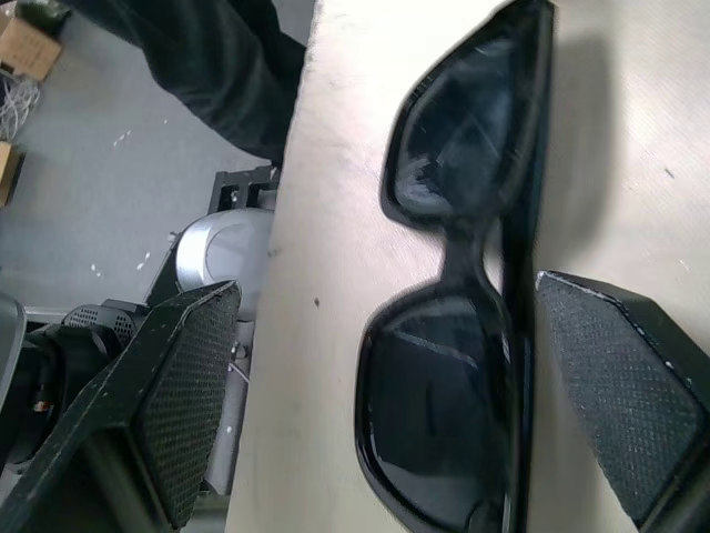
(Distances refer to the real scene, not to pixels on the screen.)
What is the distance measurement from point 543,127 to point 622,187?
0.025 meters

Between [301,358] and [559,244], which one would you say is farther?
[301,358]

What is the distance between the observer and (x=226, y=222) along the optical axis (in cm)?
34.5

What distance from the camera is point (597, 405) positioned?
0.258 feet

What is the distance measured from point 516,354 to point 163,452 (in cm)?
7.7

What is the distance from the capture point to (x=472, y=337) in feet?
0.344

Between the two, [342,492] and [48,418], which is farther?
[48,418]

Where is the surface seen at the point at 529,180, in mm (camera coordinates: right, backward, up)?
(48, -116, 23)

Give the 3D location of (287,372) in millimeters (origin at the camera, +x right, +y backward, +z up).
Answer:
(-22, -152, -37)

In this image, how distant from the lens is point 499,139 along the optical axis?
116 millimetres

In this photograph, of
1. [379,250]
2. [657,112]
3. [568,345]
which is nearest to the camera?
[568,345]

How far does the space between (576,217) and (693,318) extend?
3.4 centimetres

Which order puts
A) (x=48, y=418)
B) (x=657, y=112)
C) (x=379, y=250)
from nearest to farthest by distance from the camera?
(x=657, y=112), (x=379, y=250), (x=48, y=418)

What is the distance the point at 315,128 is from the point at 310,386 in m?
0.097

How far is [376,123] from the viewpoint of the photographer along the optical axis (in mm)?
157

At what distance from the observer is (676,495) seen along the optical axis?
62mm

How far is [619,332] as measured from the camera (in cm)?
7.2

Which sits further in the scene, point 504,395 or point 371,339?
point 371,339

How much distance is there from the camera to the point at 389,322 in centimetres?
12.3

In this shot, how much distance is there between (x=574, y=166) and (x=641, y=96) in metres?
0.024

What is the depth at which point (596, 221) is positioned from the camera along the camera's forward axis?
4.35 inches

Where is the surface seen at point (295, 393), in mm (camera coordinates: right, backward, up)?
(-18, -148, -43)

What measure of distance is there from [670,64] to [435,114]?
6.0cm
